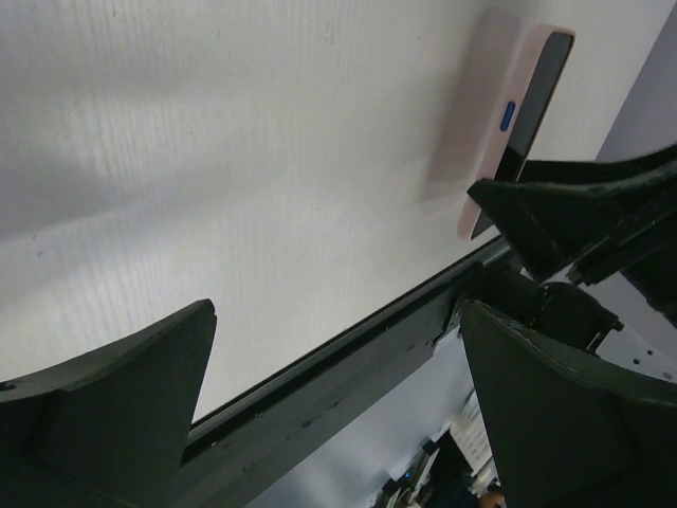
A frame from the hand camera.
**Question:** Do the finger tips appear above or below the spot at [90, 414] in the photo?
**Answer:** above

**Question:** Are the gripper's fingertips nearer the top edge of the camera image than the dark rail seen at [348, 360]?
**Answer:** yes

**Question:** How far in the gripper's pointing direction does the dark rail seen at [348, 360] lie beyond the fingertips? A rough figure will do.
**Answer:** roughly 9cm

